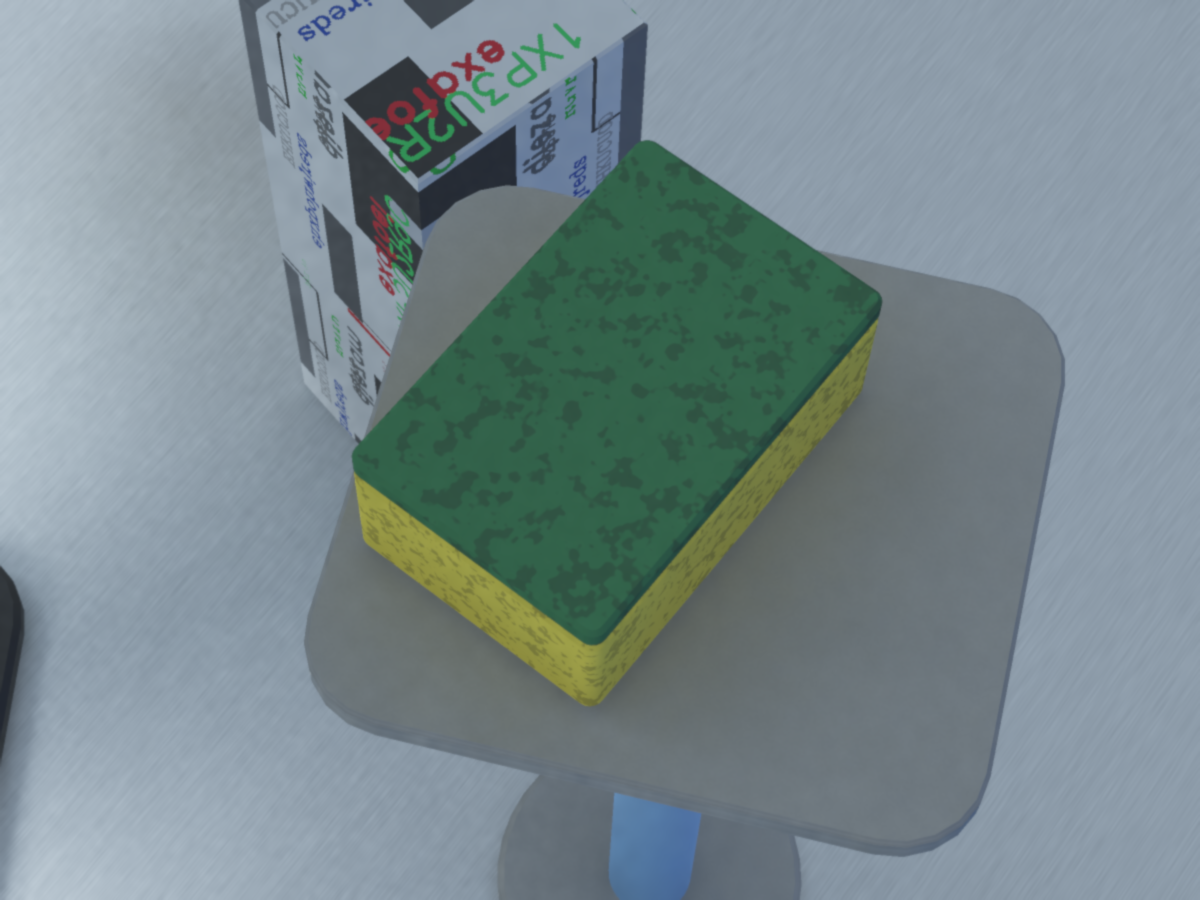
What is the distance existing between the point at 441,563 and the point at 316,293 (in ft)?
0.89

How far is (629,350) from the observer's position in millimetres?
512

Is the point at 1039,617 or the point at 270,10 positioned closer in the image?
the point at 270,10

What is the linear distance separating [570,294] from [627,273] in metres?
0.01

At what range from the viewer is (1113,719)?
804 mm

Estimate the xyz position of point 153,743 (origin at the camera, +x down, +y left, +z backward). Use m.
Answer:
(0.087, 0.132, -0.795)

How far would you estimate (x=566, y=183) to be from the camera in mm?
693

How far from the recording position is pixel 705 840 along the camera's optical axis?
0.78m

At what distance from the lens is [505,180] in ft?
2.19

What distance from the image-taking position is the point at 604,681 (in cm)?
51.1

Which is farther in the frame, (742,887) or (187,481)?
(187,481)

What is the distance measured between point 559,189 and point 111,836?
0.24m

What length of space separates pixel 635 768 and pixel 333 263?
0.26 m

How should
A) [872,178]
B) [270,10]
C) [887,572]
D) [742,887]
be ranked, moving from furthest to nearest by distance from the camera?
[872,178] > [742,887] > [270,10] > [887,572]

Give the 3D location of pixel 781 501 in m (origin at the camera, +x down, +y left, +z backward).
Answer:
(0.010, -0.037, -0.541)

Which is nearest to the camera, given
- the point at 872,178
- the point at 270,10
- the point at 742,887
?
the point at 270,10

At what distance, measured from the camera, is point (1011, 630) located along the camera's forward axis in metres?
0.53

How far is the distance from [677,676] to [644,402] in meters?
0.06

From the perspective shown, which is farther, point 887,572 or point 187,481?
point 187,481

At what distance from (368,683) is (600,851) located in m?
0.27

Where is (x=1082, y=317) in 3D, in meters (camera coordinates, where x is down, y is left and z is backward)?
(-0.043, -0.155, -0.864)

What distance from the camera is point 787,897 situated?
2.525 feet

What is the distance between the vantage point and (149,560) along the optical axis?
0.82m
